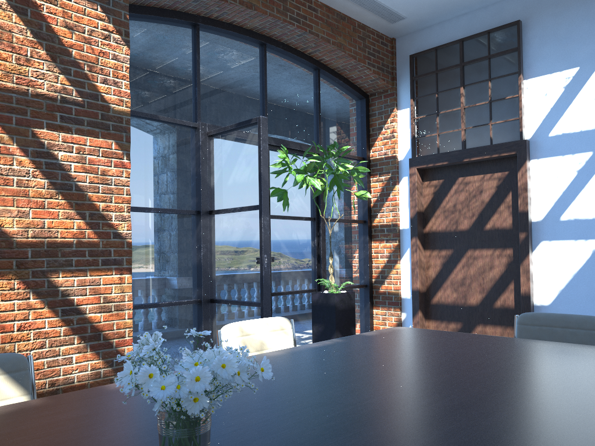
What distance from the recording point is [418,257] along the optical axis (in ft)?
20.4

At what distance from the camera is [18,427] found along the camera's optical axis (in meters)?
1.44

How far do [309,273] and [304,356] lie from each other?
11.8 feet

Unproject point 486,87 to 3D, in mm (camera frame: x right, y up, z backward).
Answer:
(2081, 1712, -5665)

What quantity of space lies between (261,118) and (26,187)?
190cm

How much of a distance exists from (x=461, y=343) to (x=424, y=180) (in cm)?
395

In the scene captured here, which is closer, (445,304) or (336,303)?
(336,303)

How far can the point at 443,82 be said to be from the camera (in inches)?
237

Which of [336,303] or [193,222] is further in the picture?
[336,303]

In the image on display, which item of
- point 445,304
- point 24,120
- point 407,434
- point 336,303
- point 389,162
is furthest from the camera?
point 389,162

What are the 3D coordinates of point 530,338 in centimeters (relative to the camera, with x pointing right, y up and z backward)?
(134, -55, -297)

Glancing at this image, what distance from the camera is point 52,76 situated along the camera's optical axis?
137 inches

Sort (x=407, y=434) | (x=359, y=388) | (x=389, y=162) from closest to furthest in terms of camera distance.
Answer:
(x=407, y=434), (x=359, y=388), (x=389, y=162)

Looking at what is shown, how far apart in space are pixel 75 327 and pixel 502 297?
4.32 m

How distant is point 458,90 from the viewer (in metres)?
5.89

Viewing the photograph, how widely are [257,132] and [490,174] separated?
9.26ft

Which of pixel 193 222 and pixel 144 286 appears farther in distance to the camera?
pixel 193 222

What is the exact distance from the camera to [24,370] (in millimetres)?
2004

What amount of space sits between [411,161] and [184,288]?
3.20m

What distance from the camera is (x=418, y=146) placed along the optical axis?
625cm

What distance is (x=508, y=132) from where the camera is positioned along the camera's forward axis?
5.50 metres

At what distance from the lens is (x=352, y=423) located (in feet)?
4.68

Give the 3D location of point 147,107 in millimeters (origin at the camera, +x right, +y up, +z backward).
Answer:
(-1313, 1198, -4518)
